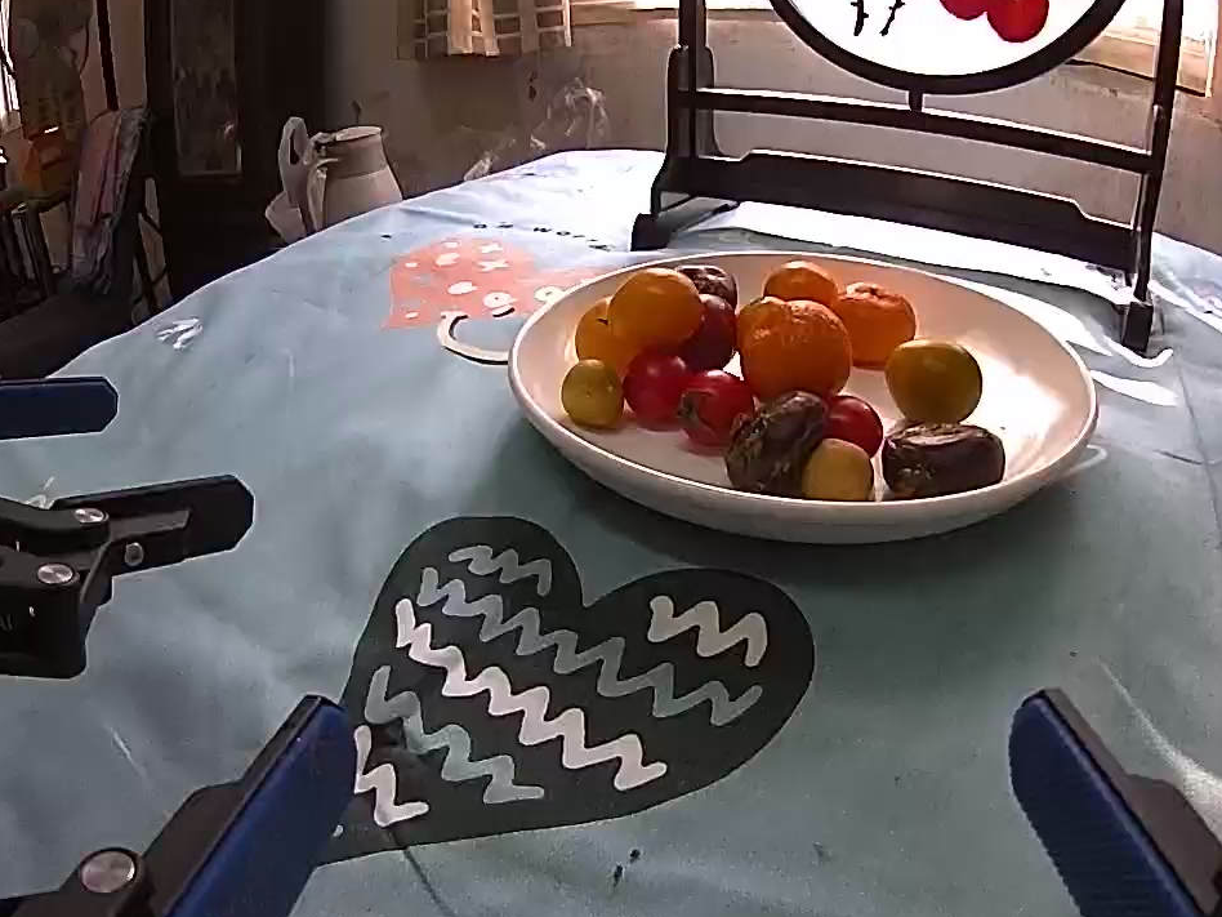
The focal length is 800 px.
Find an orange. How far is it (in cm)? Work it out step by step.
Location: (795, 346)
Opposite edges: (742, 354), (850, 344)
Span in the image = sqrt((850 - 742)**2 + (354 - 344)**2) = 108 px
Real span ~ 4.4 cm
Depth = focal length * real span / span in the image = 800 * 4.4 / 108 = 32.6 cm
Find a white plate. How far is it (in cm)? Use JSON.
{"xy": [1038, 405], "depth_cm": 33.3}
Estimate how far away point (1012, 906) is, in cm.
15.5
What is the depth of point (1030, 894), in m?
0.157
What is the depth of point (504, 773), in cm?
19.8
